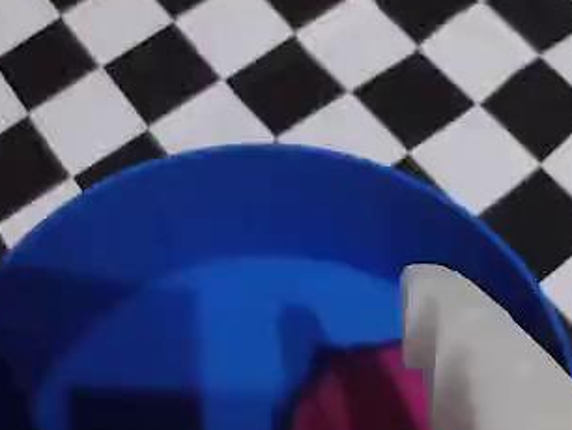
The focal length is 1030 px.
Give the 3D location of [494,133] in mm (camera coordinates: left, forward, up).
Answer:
(-45, 220, 17)

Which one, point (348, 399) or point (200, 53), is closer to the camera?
point (348, 399)

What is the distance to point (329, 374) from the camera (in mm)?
176

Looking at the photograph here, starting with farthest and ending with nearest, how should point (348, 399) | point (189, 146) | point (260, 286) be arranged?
point (189, 146) > point (260, 286) > point (348, 399)

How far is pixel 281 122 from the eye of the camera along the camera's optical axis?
22.5 centimetres

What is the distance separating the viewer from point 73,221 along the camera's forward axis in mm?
175

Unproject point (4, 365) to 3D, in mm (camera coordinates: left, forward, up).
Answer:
(50, 176, -28)

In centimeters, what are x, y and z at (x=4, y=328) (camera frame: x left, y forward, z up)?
(4.9, 17.3, -2.1)

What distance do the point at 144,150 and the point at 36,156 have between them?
0.025 meters

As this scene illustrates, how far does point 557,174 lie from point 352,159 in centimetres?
6.5

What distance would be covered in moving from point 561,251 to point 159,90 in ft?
0.315

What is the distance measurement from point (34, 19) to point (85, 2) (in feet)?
0.044

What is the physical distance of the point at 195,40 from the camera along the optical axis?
237mm

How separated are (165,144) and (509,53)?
8.1 cm

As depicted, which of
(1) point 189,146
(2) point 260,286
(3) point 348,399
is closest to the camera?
(3) point 348,399

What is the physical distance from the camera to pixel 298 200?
0.186 metres

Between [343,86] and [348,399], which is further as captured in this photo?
[343,86]

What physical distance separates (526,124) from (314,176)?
0.216 feet

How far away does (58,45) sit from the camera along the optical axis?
0.786 feet

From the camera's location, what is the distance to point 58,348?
0.629ft

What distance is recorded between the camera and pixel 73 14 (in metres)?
0.244

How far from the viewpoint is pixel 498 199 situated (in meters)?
0.213

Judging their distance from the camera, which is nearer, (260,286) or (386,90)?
(260,286)
